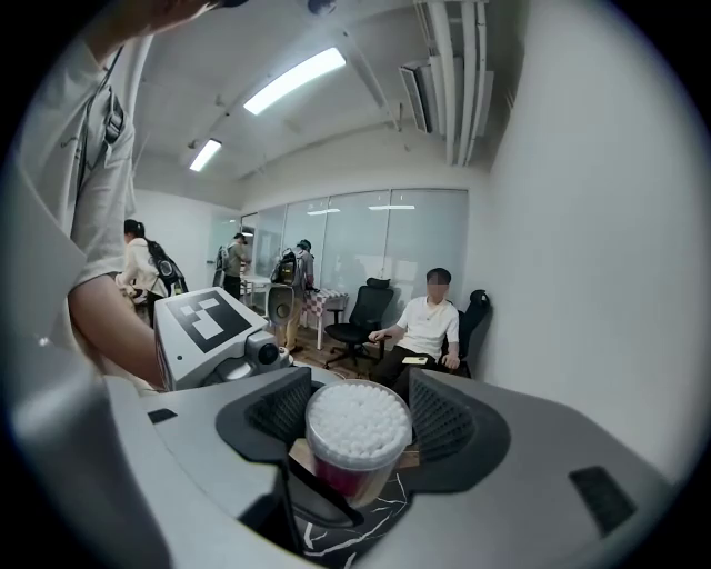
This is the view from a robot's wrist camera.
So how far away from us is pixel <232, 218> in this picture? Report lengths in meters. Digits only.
4.01

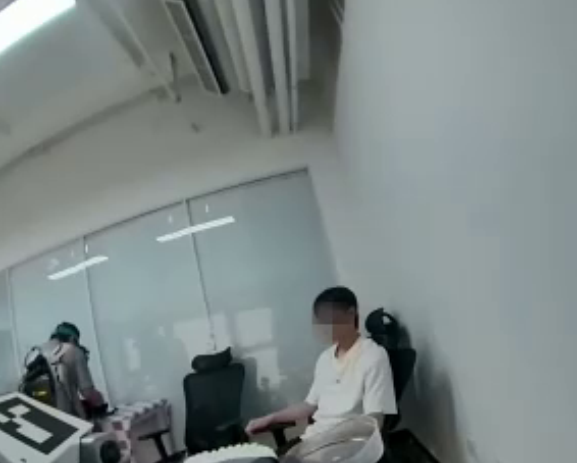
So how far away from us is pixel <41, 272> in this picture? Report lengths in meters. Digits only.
2.63

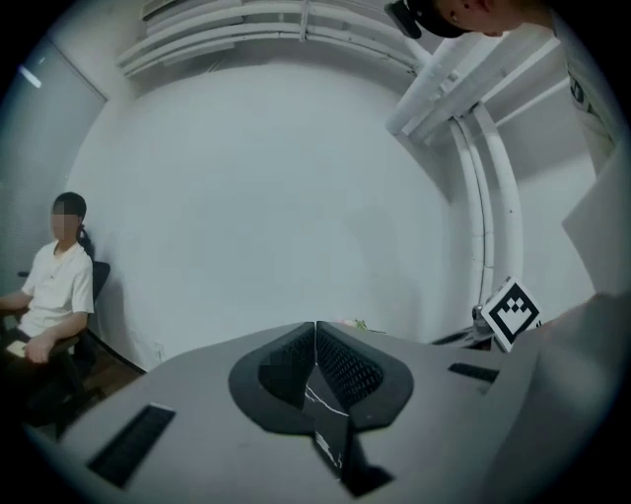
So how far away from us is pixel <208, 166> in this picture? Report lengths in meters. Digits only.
0.68

